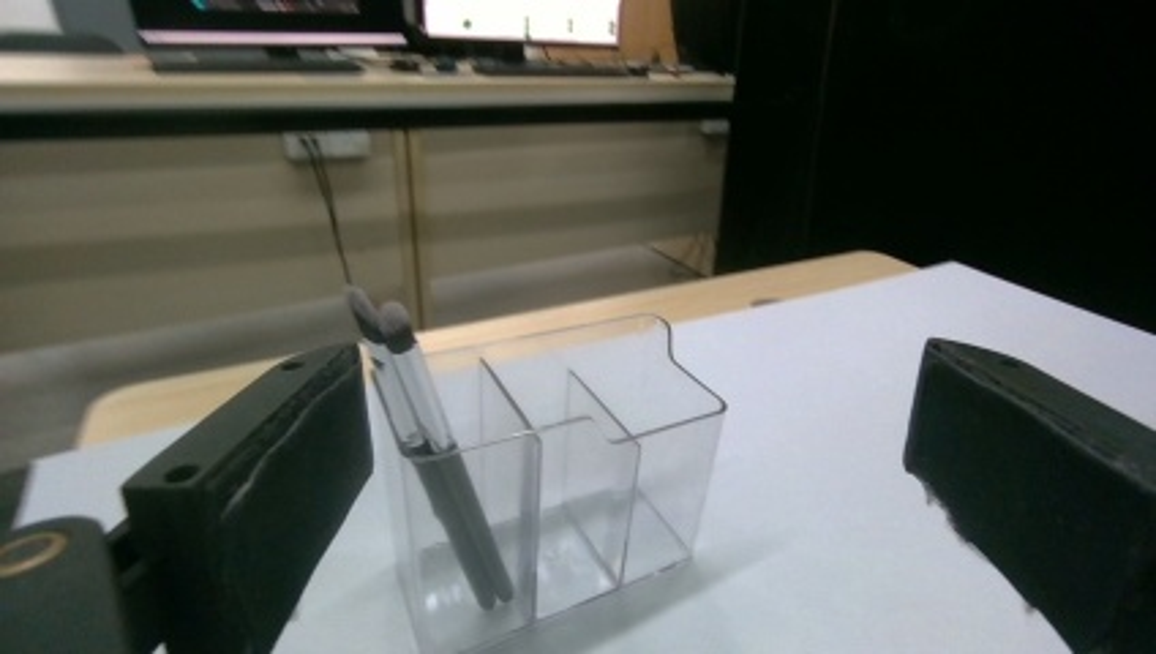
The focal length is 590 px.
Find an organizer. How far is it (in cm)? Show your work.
Pixel: (579, 538)
Endpoints: (530, 335), (583, 600)
Span in the image = sqrt((583 - 530)**2 + (600 - 335)**2) = 270 px
True span ~ 11.3 cm
Distance from the camera = focal length * true span / span in the image = 590 * 11.3 / 270 = 24.7 cm
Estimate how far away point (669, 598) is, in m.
0.257
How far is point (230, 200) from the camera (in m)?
1.241
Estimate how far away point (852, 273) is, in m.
0.666
